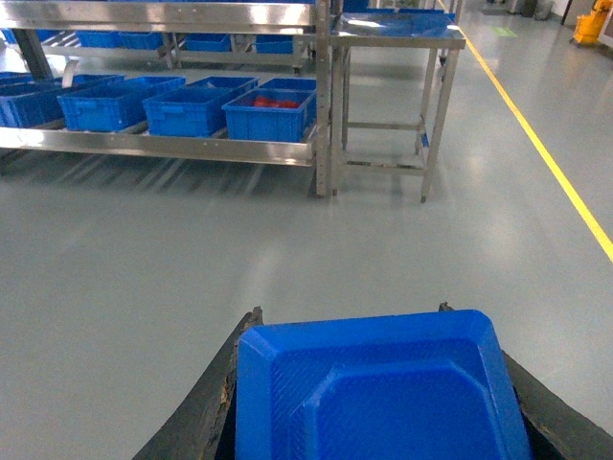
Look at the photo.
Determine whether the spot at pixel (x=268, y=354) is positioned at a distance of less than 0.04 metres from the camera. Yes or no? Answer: No
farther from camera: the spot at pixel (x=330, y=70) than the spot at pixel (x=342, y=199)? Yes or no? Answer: No
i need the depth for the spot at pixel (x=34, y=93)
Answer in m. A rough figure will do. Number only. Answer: 1.9
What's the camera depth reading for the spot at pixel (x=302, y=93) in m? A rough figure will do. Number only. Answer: 2.0
